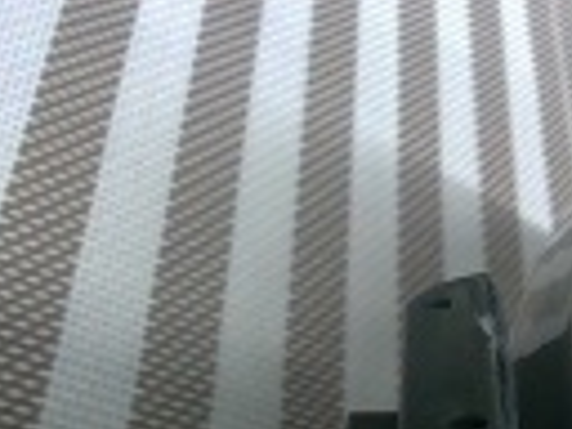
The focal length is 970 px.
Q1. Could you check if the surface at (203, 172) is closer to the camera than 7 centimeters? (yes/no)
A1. no

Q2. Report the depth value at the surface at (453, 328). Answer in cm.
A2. 10.5 centimeters

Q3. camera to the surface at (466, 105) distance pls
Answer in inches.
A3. 8.8 inches

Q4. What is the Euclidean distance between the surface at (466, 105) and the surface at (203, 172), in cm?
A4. 8.3 centimeters

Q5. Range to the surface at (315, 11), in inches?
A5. 8.2 inches

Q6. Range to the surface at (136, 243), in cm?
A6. 15.0 centimeters

